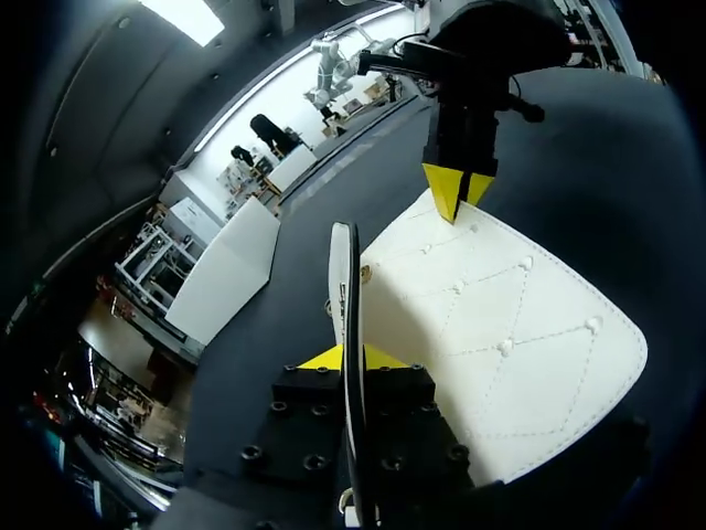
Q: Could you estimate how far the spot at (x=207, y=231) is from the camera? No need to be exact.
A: It's 4.5 m away.
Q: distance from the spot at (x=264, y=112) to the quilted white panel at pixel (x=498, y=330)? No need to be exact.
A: Just about 5.8 m.
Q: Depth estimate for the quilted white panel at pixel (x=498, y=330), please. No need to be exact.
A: Estimated at 0.1 m.
